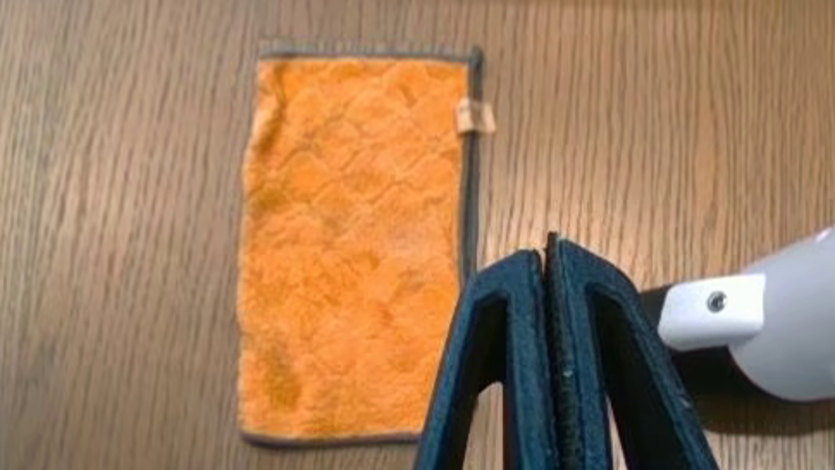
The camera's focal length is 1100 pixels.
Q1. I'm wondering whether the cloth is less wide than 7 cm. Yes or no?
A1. no

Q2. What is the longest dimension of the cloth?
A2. approx. 24.6 cm

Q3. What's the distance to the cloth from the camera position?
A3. approx. 67.2 cm

